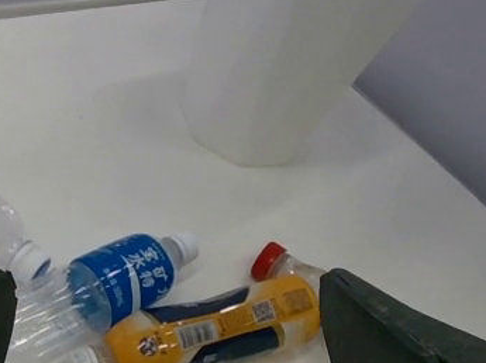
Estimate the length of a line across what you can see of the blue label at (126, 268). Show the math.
Actual span ~ 5.8 cm
Opposite edges: (113, 242), (146, 306)
Span in pixels = sqrt((146 - 113)**2 + (306 - 242)**2) = 72 px
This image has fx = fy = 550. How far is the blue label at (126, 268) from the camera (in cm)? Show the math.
Distance from the camera = focal length * actual span / span in pixels = 550 * 5.8 / 72 = 44.3 cm
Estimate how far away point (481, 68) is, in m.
0.755
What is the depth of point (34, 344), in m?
0.430
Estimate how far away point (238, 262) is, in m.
0.555
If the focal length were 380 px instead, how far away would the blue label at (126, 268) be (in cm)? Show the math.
Distance from the camera = focal length * actual span / span in pixels = 380 * 5.8 / 72 = 30.6 cm
